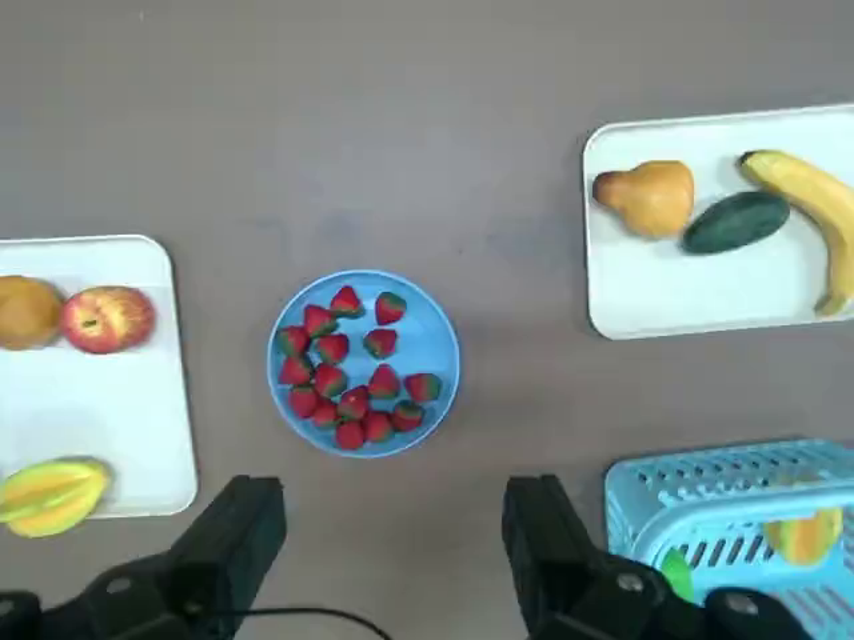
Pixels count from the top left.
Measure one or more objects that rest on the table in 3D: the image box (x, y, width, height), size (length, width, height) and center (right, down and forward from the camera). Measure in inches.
- blue plate: [267, 271, 193, 188]; [7.7, 7.6, 0.8]; [-2.6, 1.8, 21.5] in

